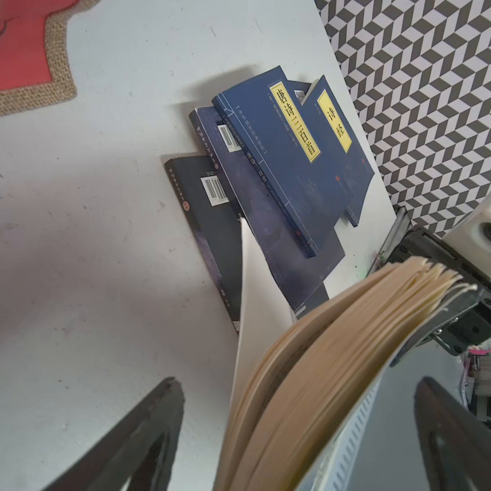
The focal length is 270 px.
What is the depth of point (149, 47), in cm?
28.8
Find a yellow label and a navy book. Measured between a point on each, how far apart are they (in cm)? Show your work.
Yellow label: at (278, 89), depth ≈ 34.8 cm
Navy book: at (303, 172), depth ≈ 35.4 cm
Difference in the image plane ≈ 10.3 cm
Depth difference = 35.4 - 34.8 = 0.6 cm
Straight-line distance = sqrt(difference in the image plane^2 + depth difference^2) = sqrt(10.3^2 + 0.6^2) = 10.3 cm
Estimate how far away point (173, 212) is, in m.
0.265
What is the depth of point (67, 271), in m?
0.194
